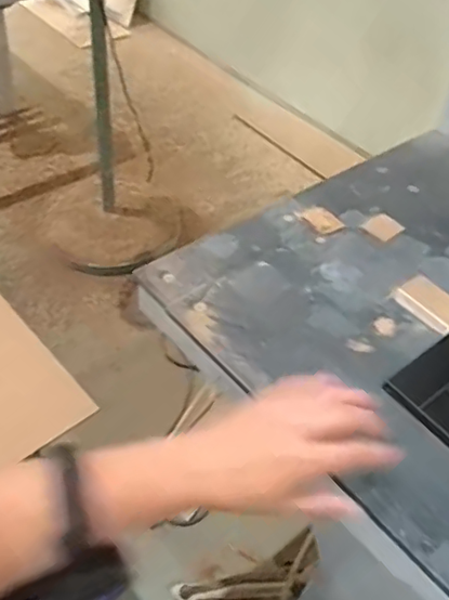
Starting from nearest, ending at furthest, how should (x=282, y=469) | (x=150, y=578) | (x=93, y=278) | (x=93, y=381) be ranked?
1. (x=282, y=469)
2. (x=150, y=578)
3. (x=93, y=381)
4. (x=93, y=278)

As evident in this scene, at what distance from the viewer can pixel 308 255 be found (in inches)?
27.45

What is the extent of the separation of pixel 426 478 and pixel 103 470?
0.266 m

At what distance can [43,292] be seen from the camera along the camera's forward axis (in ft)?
5.353

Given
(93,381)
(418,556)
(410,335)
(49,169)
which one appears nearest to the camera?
(418,556)

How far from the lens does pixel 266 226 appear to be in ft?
2.377

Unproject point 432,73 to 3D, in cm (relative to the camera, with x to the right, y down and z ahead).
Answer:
(72.9, -79.6, 215.2)

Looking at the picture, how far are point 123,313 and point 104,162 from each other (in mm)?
398

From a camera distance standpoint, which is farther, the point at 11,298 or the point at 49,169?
the point at 49,169

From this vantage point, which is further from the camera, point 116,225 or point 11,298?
point 116,225

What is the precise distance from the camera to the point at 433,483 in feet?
1.666

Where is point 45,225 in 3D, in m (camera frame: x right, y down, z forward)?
(-0.522, -0.217, 1.797)

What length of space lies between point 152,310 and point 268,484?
0.928 ft

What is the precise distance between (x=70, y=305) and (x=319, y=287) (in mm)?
1072

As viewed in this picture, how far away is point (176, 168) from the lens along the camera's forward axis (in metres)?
2.057

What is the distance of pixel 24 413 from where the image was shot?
794mm

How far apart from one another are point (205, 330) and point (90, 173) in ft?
4.854

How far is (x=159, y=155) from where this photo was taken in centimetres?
206.6

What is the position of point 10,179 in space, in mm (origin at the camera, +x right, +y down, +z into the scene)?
(-688, -388, 1969)

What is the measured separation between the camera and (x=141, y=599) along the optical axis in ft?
3.811

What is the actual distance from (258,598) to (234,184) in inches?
50.33

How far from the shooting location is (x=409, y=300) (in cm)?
64.3

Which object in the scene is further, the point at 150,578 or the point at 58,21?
the point at 58,21
